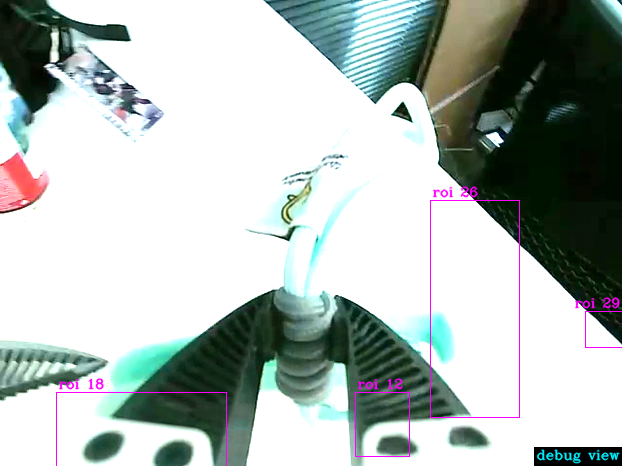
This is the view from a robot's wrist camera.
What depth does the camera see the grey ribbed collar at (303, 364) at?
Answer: About 5.2 inches from the camera.
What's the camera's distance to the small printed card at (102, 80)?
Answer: 17.0 inches or so.
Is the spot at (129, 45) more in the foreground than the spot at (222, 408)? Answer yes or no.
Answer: no
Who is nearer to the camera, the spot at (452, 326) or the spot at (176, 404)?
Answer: The spot at (176, 404), I think.
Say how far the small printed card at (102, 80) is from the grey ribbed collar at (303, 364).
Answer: I get 16.2 inches.
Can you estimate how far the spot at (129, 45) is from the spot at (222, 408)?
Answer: Approximately 20.6 inches.
